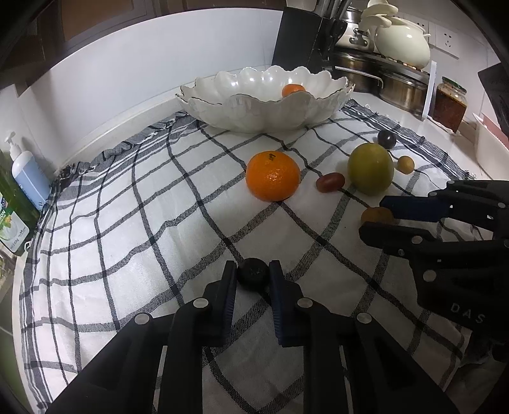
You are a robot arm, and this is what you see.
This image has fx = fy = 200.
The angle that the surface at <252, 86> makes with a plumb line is 46 deg.
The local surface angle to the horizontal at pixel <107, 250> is 0 deg.
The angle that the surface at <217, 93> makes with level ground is 52 deg.
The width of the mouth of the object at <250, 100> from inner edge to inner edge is 272 mm.
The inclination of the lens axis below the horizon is 47 deg.
